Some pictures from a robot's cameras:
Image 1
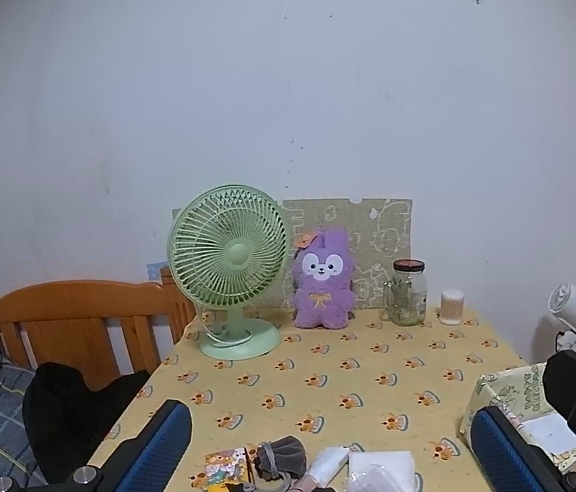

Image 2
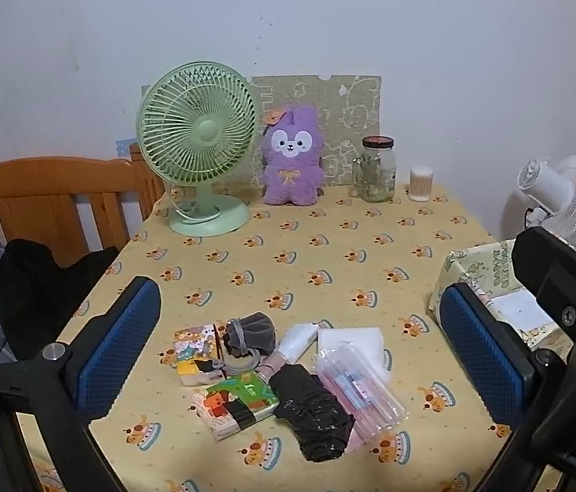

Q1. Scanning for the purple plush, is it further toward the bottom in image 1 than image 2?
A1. yes

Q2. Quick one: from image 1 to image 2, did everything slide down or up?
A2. up

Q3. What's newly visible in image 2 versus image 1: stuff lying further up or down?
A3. down

